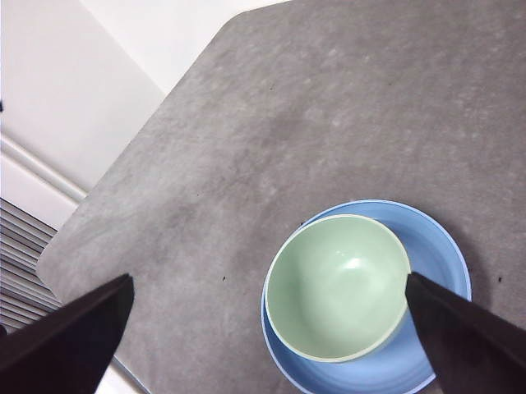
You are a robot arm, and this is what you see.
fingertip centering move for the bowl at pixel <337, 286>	Right by 0.068 meters; down by 0.149 meters
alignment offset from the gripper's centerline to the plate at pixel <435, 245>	Right by 0.154 meters; down by 0.097 meters
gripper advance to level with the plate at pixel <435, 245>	0.202 meters
